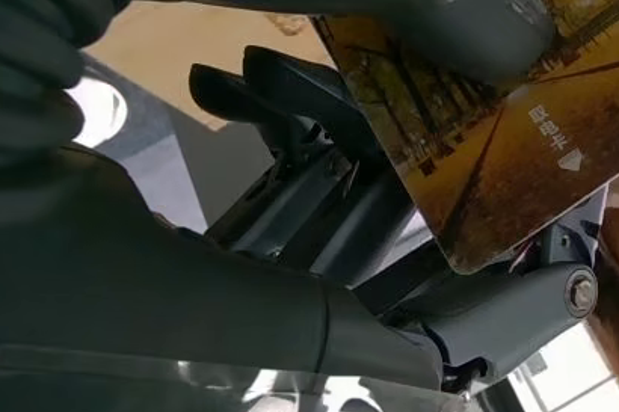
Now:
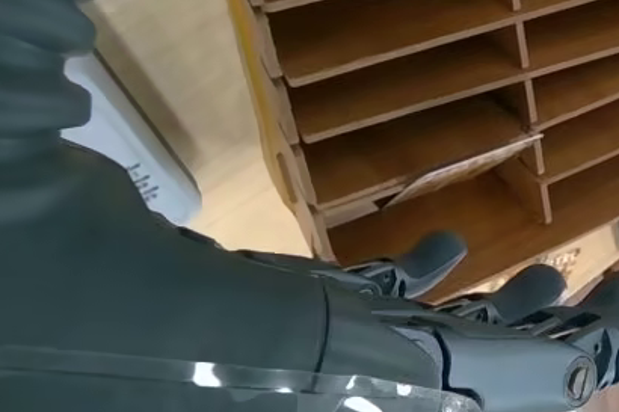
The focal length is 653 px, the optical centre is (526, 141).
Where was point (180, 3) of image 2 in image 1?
out of view
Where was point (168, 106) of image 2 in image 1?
out of view
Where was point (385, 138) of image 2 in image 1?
out of view
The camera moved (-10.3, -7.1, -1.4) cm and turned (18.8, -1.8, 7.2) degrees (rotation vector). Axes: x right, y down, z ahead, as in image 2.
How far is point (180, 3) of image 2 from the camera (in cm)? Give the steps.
In image 1: out of view, so can't triangulate
Depth by eye ≈ 27.4 cm
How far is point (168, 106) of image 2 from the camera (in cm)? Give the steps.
In image 1: out of view, so can't triangulate
Depth by eye ≈ 29.8 cm
